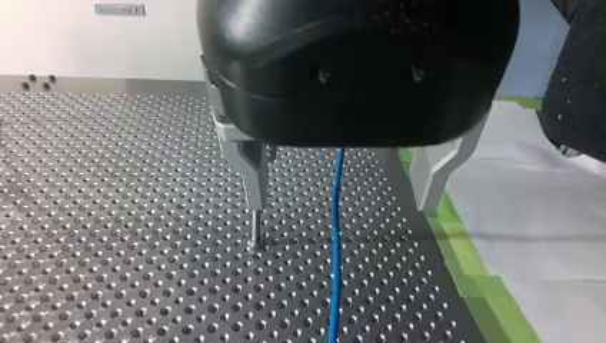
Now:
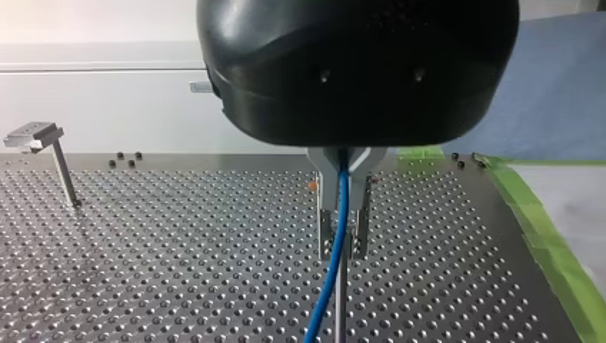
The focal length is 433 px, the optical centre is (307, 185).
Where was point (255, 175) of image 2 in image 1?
[173, 100]
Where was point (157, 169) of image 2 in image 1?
[74, 92]
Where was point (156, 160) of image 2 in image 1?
[71, 84]
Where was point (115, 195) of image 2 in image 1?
[35, 116]
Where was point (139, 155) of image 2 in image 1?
[52, 77]
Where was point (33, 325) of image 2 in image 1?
out of view
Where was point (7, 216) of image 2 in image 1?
out of view
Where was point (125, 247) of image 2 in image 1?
[55, 163]
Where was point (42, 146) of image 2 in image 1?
out of view
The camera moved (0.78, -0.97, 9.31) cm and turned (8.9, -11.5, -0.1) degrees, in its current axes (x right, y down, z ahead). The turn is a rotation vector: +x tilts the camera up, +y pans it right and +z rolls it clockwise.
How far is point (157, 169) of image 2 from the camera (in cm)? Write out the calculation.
In image 1: (74, 92)
Lens distortion: small
With the camera's turn undone = (74, 92) rotated by (-8.9, 11.5, 0.1) degrees = (180, 165)
Parallax in x = 180 - 157 = 23 px
Pixels from centre = 180 - 307 = -127 px
Depth = (focal length · move right - pixels from centre · move ahead) / parallax = (433 · 0.78 - (-127) · 9.31) / 23 = (337.74 - (-1182.37)) / 23 = 1520.11 / 23 = 66.1 cm
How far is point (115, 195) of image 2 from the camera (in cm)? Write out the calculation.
In image 1: (35, 116)
Lens distortion: small
With the camera's turn undone = (35, 116) rotated by (-8.9, 11.5, 0.1) degrees = (146, 187)
Parallax in x = 146 - 115 = 31 px
Pixels from centre = 146 - 307 = -161 px
Depth = (focal length · move right - pixels from centre · move ahead) / parallax = (433 · 0.78 - (-161) · 9.31) / 31 = (337.74 - (-1498.91)) / 31 = 1836.65 / 31 = 59.2 cm
